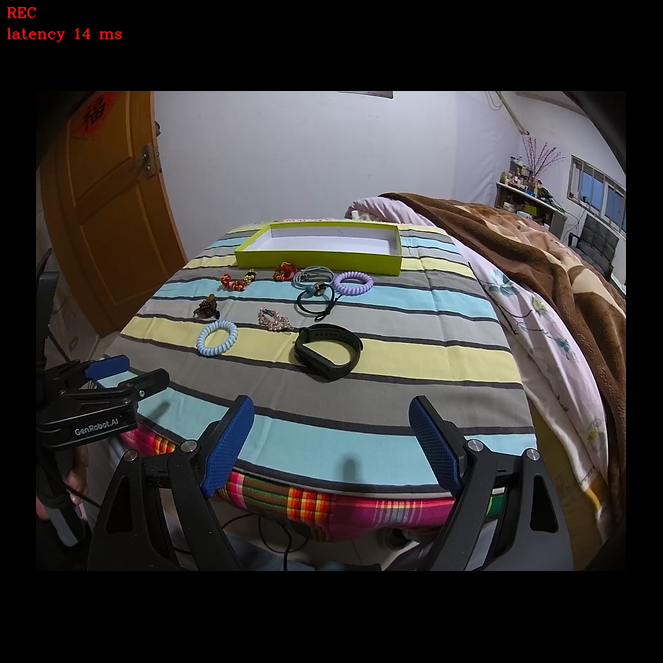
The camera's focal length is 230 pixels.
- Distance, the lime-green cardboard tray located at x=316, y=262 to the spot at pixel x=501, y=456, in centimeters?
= 32.5
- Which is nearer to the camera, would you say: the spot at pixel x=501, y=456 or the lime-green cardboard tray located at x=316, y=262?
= spot at pixel x=501, y=456
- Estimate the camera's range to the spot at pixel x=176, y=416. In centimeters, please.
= 17.0
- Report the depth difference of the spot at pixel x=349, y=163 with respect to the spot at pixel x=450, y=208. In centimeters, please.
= 49.1
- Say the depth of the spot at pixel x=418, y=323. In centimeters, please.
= 24.6
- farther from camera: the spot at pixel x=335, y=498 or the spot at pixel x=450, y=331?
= spot at pixel x=450, y=331
